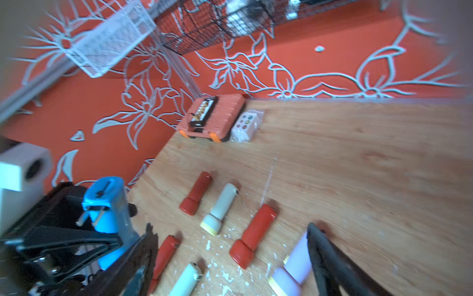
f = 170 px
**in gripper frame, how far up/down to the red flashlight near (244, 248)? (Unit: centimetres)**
23.2 centimetres down.

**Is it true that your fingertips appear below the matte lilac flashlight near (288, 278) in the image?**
No.

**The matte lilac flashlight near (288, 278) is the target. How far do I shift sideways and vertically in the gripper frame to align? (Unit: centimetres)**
9.2 centimetres to the right, 21.5 centimetres down.

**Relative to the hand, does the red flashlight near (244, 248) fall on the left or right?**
Right.

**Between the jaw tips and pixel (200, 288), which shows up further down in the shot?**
Pixel (200, 288).

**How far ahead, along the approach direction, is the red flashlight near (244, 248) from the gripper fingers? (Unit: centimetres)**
14.7 centimetres.

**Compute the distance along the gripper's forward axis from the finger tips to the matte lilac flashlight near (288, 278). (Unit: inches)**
3.5 inches.

